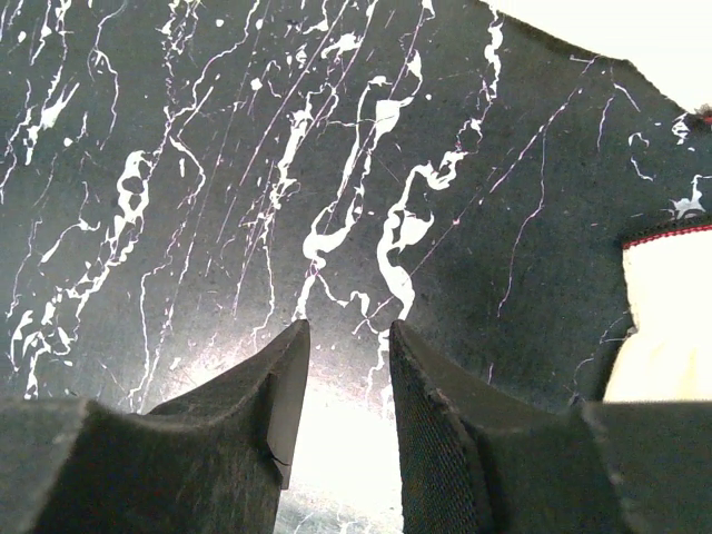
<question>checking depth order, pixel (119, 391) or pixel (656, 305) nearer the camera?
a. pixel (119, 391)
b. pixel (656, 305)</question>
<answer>b. pixel (656, 305)</answer>
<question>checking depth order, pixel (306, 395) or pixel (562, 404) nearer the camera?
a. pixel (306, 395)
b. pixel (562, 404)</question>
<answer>b. pixel (562, 404)</answer>
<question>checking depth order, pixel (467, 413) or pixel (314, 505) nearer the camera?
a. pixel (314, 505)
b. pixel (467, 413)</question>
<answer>b. pixel (467, 413)</answer>
